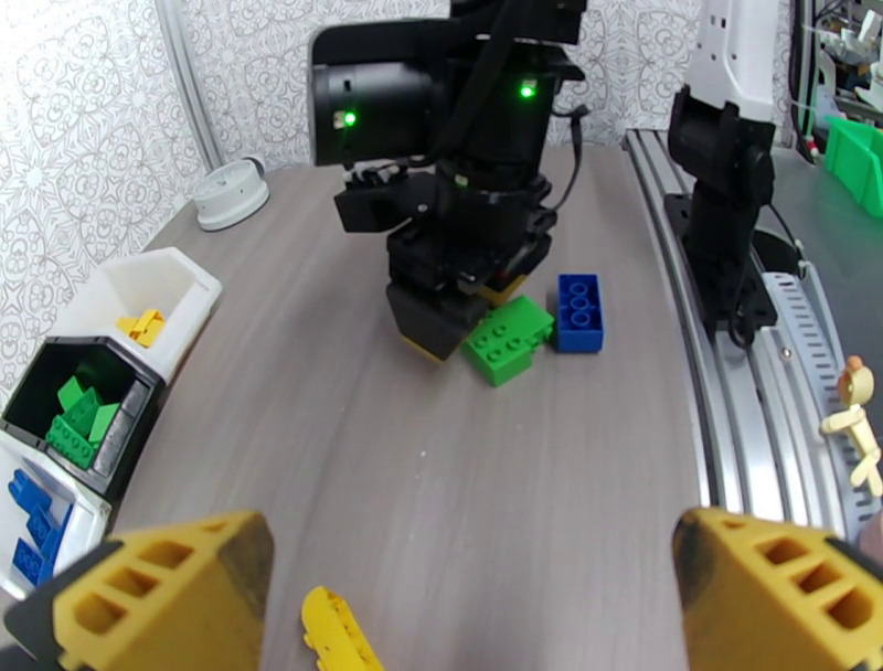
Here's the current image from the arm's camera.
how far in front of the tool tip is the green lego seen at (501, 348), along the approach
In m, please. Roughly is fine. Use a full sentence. Ignoring sideways offset, the green lego seen at (501, 348) is ahead of the fingertips along the approach axis by 0.21 metres.
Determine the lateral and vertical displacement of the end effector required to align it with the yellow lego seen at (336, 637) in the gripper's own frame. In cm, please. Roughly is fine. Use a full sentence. To center the yellow lego seen at (336, 637) on the tool axis, the gripper moves 6 centimetres to the left and 13 centimetres down.
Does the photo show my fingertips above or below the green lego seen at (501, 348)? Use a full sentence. The fingertips appear below the green lego seen at (501, 348) in the photo.
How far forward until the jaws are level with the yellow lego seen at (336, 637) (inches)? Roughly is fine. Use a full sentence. The fingertips would draw level with the yellow lego seen at (336, 637) after a forward move of 1 inch.
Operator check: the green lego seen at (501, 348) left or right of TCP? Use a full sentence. Relative to the end effector, the green lego seen at (501, 348) falls on the right.
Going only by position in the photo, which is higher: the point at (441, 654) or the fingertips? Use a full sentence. In the photo, the fingertips appear higher than the point at (441, 654).
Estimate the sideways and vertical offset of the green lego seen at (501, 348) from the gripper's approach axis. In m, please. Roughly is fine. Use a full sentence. In gripper coordinates, pointing the fingers straight at the green lego seen at (501, 348) calls for a shift of 0.02 metres to the right and 0.08 metres down.
